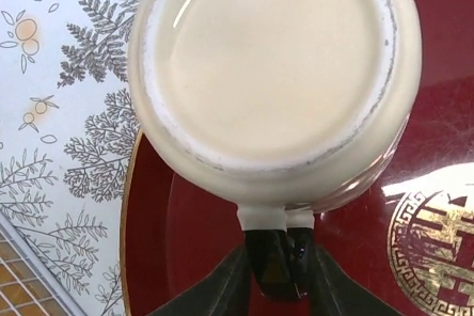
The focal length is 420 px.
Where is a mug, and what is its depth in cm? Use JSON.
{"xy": [316, 30], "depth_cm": 10.0}
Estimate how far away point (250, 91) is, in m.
0.103
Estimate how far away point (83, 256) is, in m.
0.215
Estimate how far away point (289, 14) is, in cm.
10.2
